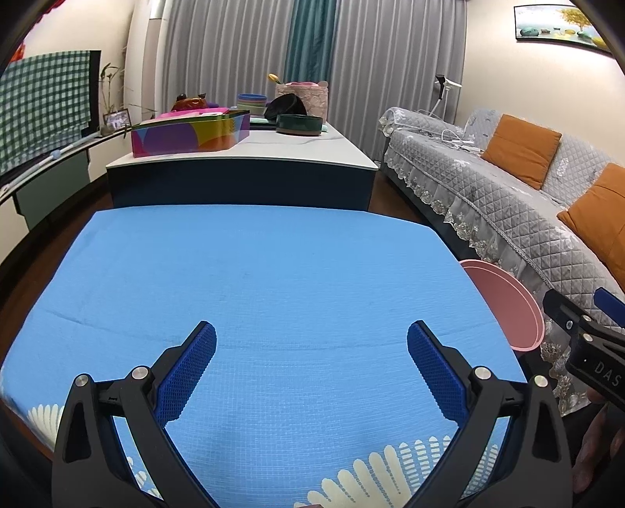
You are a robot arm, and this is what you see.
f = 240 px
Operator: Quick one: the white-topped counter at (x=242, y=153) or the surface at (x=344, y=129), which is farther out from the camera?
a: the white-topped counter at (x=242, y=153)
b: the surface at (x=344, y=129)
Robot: b
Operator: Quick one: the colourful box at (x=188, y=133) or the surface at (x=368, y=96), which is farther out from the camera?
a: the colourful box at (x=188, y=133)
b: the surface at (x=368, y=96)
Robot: b
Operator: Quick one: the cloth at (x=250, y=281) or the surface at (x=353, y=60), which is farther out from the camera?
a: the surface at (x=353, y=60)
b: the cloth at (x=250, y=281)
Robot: a
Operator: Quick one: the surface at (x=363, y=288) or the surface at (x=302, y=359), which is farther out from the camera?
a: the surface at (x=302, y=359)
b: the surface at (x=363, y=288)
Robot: b
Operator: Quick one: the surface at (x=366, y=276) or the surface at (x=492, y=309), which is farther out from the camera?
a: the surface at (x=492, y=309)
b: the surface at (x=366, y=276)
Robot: a
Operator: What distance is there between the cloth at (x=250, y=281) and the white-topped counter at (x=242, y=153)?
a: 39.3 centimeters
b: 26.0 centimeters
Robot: b
